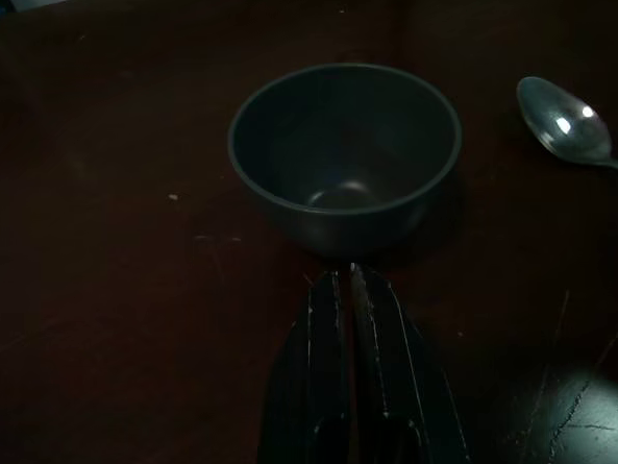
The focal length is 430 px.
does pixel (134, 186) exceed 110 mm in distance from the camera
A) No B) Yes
B)
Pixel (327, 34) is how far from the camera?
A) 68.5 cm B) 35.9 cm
B)
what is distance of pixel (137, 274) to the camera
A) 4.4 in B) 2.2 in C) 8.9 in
C)
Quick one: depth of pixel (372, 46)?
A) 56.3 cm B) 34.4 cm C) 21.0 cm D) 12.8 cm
B)
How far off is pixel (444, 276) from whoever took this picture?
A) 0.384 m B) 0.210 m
B)
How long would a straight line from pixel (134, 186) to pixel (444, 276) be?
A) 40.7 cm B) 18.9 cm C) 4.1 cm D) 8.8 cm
B)
